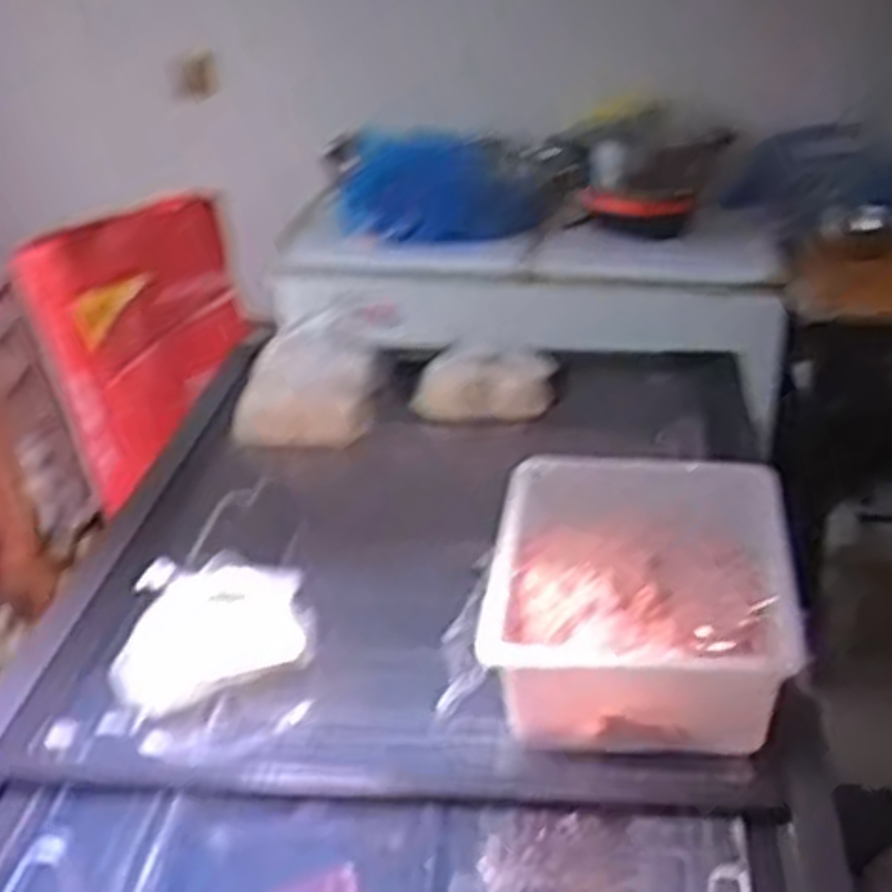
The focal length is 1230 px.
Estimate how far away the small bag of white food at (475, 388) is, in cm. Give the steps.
Endpoints: (413, 393), (554, 393)
Actual size ~ 21.6 cm
Apparent size = 554 - 413 = 141 px
Distance = focal length * actual size / apparent size = 1230 * 21.6 / 141 = 188.4 cm
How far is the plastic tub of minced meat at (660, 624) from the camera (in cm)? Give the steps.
Endpoints: (476, 626), (803, 626)
Actual size ~ 35.4 cm
Apparent size = 803 - 476 = 327 px
Distance = focal length * actual size / apparent size = 1230 * 35.4 / 327 = 133.2 cm
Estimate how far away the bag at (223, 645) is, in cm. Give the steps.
Endpoints: (113, 659), (308, 658)
Actual size ~ 20.5 cm
Apparent size = sqrt((308 - 113)**2 + (659 - 658)**2) = 195 px
Distance = focal length * actual size / apparent size = 1230 * 20.5 / 195 = 129.3 cm
